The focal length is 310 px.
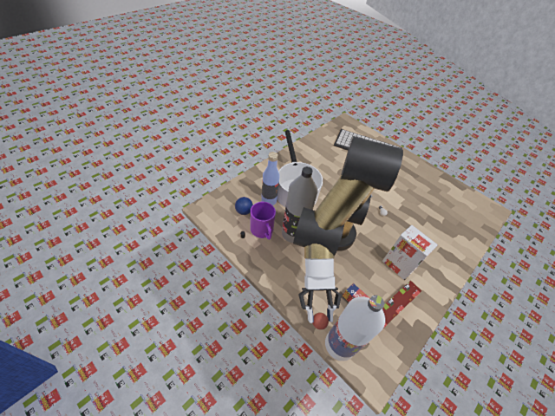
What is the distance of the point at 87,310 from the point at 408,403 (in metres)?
1.79

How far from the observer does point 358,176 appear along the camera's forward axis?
0.69m

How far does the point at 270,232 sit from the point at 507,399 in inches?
65.33

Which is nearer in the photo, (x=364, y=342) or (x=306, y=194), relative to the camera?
(x=364, y=342)

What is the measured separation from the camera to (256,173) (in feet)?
4.15

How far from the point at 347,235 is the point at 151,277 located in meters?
1.34

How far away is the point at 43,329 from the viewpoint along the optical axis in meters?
1.64

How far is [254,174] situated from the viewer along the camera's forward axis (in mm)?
1262

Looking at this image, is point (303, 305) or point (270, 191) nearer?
point (303, 305)

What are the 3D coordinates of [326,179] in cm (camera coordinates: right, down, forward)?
(20.5, -11.8, 127.7)

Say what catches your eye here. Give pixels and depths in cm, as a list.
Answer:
- bottle [270, 180]: 105.5 cm
- mug [262, 213]: 109.2 cm
- box [408, 252]: 93.5 cm
- ball [244, 205]: 107.8 cm

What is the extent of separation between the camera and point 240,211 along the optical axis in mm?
1087

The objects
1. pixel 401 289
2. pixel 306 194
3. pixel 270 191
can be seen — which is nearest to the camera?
pixel 306 194

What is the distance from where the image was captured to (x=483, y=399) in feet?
5.25

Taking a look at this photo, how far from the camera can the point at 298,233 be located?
77.9 cm

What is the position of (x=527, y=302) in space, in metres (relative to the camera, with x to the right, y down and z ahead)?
(1.609, 0.611, 1.967)

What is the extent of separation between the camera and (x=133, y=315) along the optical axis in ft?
5.64

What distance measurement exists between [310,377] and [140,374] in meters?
0.86
